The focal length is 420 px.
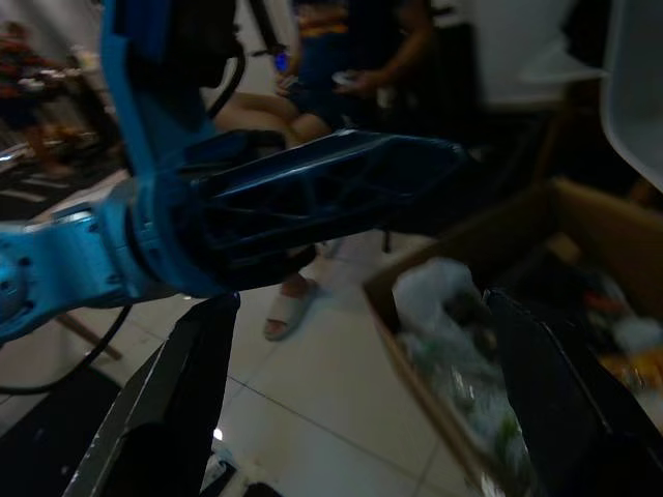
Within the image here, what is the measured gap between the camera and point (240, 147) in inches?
5.87

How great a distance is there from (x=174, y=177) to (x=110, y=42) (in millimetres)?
50

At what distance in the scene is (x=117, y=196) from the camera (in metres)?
0.155

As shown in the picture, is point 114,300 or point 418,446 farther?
point 418,446

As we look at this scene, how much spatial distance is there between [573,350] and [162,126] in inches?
5.45

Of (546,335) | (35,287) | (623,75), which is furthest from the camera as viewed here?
(623,75)

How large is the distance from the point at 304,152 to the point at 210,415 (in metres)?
0.067

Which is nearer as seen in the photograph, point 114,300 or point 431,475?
point 114,300

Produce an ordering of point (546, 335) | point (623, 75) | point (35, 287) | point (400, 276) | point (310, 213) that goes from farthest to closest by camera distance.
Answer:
point (623, 75)
point (400, 276)
point (35, 287)
point (310, 213)
point (546, 335)

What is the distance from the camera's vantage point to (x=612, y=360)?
40.2 centimetres

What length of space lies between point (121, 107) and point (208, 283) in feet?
0.213

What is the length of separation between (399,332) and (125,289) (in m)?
0.389

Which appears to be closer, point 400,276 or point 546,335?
point 546,335

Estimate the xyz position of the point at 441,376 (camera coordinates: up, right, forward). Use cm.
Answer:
(-13.6, 11.4, 42.8)

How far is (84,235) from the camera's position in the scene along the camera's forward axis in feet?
0.532

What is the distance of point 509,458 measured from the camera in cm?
32.8

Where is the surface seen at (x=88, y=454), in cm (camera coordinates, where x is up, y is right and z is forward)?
(-3.1, -3.6, 6.2)

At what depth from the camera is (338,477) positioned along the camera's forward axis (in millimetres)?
863

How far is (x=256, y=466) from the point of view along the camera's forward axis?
0.948m

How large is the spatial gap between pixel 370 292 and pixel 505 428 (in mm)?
212

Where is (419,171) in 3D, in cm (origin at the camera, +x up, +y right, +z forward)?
(1.8, 2.2, 10.6)

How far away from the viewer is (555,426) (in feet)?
0.248

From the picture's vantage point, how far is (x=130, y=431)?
0.211 feet
